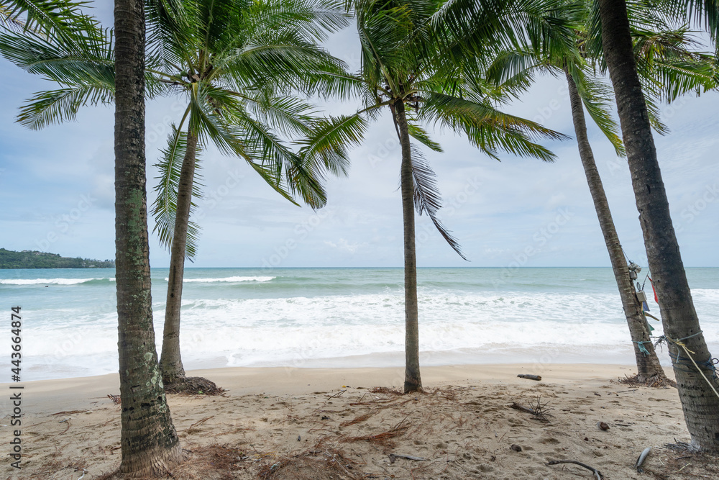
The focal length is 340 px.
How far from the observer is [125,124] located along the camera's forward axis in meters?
2.54

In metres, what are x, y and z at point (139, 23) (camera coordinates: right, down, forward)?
(-1.74, -1.72, 2.70)

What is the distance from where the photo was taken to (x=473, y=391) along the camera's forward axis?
5.22 meters

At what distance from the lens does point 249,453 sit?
3.07 meters

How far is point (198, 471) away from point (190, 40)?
4944mm

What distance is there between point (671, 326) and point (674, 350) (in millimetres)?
195

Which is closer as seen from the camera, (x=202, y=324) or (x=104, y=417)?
(x=104, y=417)

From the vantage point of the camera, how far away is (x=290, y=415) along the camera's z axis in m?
4.25

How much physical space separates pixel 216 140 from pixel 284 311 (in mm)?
12559

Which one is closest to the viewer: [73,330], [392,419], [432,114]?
[392,419]

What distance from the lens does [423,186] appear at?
579 cm

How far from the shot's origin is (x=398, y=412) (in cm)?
412

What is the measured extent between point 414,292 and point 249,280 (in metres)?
30.4

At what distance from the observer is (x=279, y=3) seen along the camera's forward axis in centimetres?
539

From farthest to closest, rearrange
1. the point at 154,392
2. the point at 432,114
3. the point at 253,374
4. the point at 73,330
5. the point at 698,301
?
the point at 698,301 → the point at 73,330 → the point at 253,374 → the point at 432,114 → the point at 154,392

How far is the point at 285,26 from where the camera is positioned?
213 inches

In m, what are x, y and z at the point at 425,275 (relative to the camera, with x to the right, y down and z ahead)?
(7.91, 4.24, 40.91)

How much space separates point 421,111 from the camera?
17.8 feet

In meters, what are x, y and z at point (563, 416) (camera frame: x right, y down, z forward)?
(2.34, 2.02, 3.90)

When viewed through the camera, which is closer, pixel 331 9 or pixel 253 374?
pixel 331 9

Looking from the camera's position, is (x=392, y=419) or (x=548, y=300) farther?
(x=548, y=300)

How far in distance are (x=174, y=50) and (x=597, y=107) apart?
7057 mm

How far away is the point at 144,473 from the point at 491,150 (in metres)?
6.04
